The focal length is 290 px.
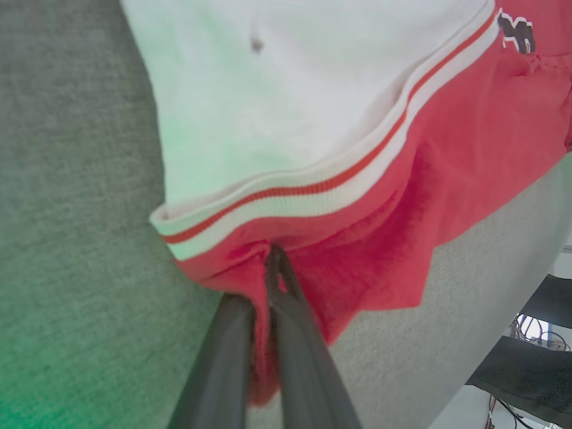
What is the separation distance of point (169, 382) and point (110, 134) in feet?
0.221

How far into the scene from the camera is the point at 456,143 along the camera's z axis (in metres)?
0.154

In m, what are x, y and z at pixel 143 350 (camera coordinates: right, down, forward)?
(-0.037, 0.035, 0.074)

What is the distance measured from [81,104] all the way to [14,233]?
0.032 m

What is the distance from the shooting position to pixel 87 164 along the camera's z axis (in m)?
0.063

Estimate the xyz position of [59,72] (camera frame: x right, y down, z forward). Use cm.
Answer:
(-5.0, -3.2, 5.9)

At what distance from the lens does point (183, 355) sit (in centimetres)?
8.0

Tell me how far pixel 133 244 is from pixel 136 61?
4.5 centimetres

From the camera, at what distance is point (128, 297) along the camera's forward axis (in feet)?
0.233

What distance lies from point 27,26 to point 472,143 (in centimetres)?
18.8

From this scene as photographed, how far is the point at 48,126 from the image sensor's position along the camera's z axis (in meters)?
0.059

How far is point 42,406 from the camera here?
0.064m

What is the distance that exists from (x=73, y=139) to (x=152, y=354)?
0.058 metres

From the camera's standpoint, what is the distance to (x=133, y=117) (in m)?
0.068

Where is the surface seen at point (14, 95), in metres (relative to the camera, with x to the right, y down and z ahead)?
(-0.057, -0.025, 0.055)

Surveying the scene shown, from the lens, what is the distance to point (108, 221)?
67 mm

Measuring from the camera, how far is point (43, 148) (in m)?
0.059

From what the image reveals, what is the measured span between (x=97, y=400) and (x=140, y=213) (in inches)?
1.91
